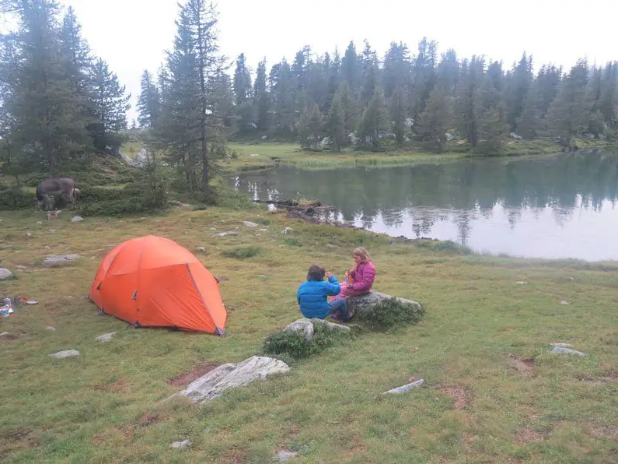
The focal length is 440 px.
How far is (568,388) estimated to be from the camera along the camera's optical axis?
6.27 m

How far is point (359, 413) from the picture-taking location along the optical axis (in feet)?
19.8

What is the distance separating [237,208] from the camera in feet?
103

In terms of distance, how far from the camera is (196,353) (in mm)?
9224

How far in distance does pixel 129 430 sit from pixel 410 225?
2448 cm

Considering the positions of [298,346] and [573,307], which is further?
[573,307]

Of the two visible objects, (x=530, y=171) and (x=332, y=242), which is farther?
(x=530, y=171)

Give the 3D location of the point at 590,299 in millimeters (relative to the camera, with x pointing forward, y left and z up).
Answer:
(11827, -7643, -1826)

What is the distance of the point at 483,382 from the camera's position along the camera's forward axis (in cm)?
673

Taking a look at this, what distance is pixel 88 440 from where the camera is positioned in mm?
6080

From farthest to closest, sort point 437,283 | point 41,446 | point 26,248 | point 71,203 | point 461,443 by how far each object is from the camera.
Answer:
point 71,203 > point 26,248 > point 437,283 > point 41,446 > point 461,443

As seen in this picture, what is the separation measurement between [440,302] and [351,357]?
4.57 m

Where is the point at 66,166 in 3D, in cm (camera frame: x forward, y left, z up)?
(3135, 1746, 473)

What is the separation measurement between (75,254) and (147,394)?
12011 millimetres

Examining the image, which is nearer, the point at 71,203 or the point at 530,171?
the point at 71,203

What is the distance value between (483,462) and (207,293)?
26.2 ft

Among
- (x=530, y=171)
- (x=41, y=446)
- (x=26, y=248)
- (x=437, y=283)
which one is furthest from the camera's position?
(x=530, y=171)

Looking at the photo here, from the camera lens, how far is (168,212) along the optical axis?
90.7ft

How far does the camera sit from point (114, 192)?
94.1 feet

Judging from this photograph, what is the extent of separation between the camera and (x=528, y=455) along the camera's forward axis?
4842mm

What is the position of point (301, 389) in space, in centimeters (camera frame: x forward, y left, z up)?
(682, 12, -247)

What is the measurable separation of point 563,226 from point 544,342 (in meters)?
22.4

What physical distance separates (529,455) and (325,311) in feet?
18.9
